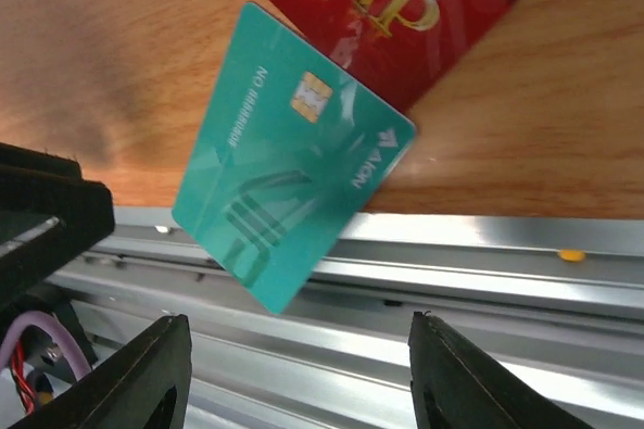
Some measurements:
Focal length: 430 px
Toward the red VIP card @ 393,4, the teal VIP card @ 297,146 must move in the image in this vertical direction: up.
Increasing the gripper's distance from the red VIP card @ 393,4 requires a lateral move to the left.
